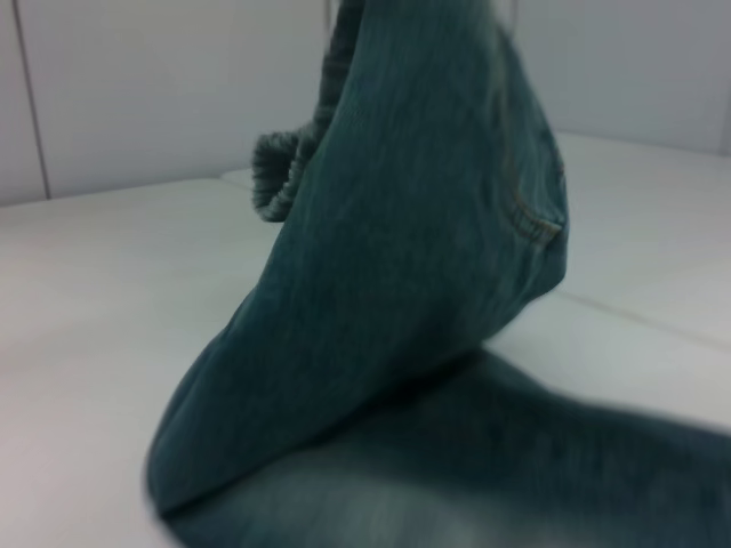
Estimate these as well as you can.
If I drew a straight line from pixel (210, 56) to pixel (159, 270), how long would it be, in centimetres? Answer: 36.6 cm.
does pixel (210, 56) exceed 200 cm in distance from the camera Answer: No.
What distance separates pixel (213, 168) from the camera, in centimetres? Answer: 86.5 cm.
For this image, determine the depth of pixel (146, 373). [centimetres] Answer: 38.5 cm.
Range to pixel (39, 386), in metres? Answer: 0.374 m.
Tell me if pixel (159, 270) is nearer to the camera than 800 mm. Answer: Yes.
